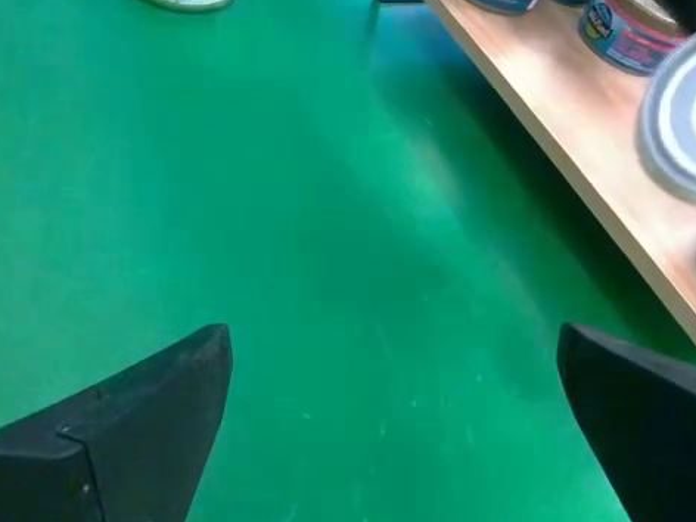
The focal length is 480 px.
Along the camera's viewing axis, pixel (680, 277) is 25.4 centimetres out.
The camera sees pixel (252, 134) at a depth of 29.4 centimetres.
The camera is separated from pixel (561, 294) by 28.7 centimetres.
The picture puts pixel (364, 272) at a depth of 26.1 centimetres.
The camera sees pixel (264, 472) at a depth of 19.5 centimetres.
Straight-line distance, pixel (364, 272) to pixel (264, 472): 11.3 centimetres.
